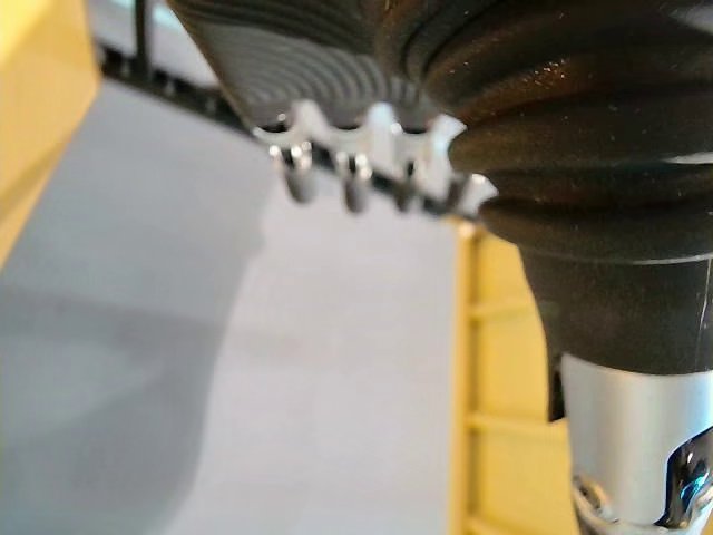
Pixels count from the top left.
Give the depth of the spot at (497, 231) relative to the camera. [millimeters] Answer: About 67 mm from the camera.
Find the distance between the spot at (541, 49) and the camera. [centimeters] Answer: Approximately 4.3 cm.
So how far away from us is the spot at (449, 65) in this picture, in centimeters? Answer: The depth is 5.1 cm.
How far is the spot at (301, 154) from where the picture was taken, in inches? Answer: Depth: 5.2 in.
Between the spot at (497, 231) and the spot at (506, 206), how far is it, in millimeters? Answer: Somewhere around 6 mm.
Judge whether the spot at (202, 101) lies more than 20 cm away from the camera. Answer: yes
